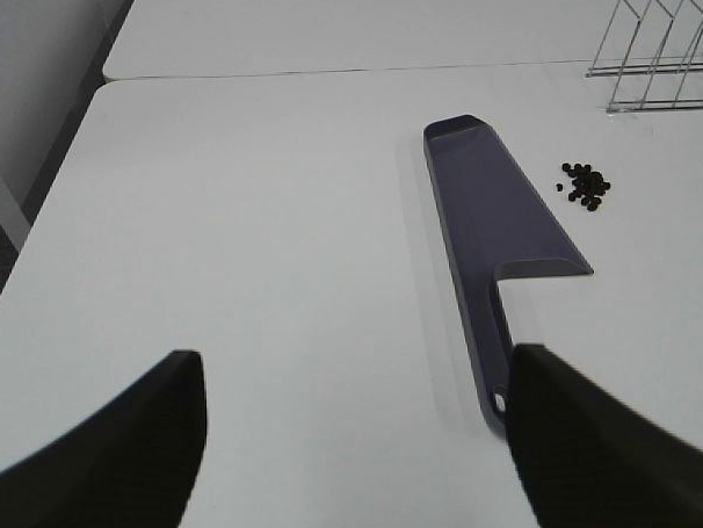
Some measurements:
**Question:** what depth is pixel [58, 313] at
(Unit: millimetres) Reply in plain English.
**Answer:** It's 462mm away.

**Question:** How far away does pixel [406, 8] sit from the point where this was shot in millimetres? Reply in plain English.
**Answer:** It's roughly 794mm from the lens.

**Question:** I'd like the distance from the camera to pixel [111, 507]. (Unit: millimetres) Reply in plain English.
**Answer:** 79mm.

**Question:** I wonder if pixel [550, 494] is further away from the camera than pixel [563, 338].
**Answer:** no

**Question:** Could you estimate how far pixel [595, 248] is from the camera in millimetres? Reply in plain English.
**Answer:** The camera is 496mm from pixel [595, 248].

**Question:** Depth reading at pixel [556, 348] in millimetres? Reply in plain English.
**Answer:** 429mm or so.

